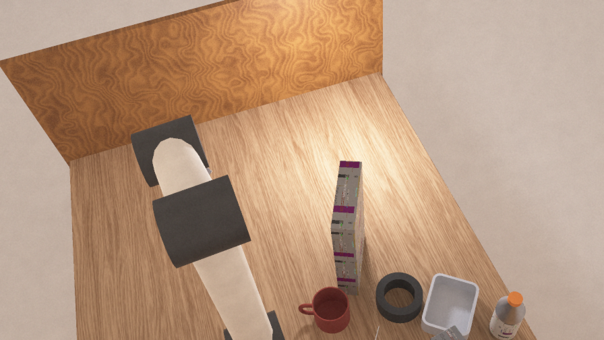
[INFO] camera-nearest of the bottle near <507, 317> and the mug near <329, 309>: The bottle.
[INFO] the box near <348, 227>-to-spot at pixel <17, 320> depth gap: 4 feet.
[INFO] the spot at pixel <38, 315> vs the spot at pixel <160, 257> nearer: The spot at pixel <160, 257>.
[INFO] nearest to cam (the spot at pixel <210, 338>|the spot at pixel <391, 134>): The spot at pixel <210, 338>.
[INFO] measured distance the mug near <329, 309> to the box near <348, 227>: 1 foot.
[INFO] the spot at pixel <439, 299> observed depth: 5 feet.
